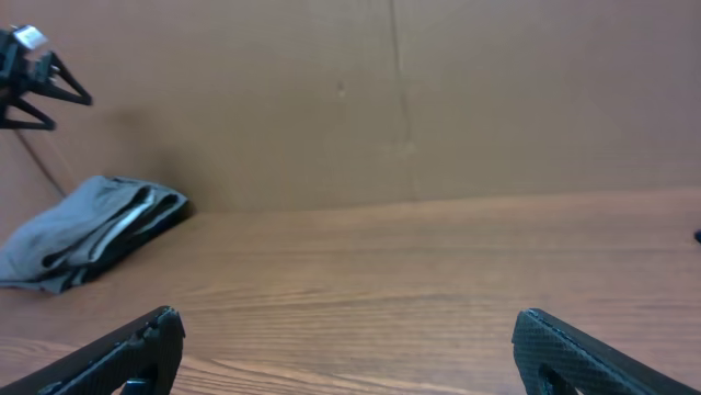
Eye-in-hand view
Tell me the distance between the camera and the brown wall at (439, 99). In centimeters, please.
55.6 centimeters
whats closer to the camera the spot at (39, 19) or the spot at (303, 361)
the spot at (303, 361)
What's the 3D distance the spot at (179, 148) to the brown wall at (439, 99)? In centimeters, please.
53.0 centimeters
Need depth of the spot at (413, 200) from the camera. In centimeters, please.
64.5 centimeters
From this vantage point, how far off is the spot at (171, 93)? In centimeters, please.
68.3 centimeters
